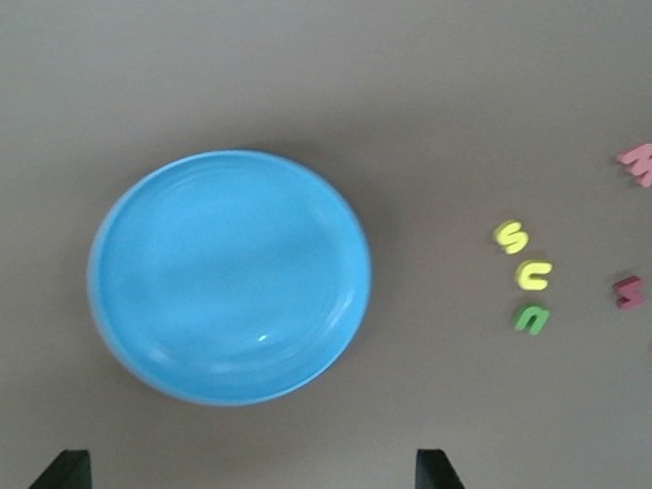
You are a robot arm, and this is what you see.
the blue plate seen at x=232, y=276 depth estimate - 40.8cm
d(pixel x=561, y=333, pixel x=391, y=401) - 15.7cm
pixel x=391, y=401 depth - 47.6cm
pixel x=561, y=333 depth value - 48.3cm
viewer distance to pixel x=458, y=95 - 40.0cm
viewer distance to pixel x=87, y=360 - 41.6cm
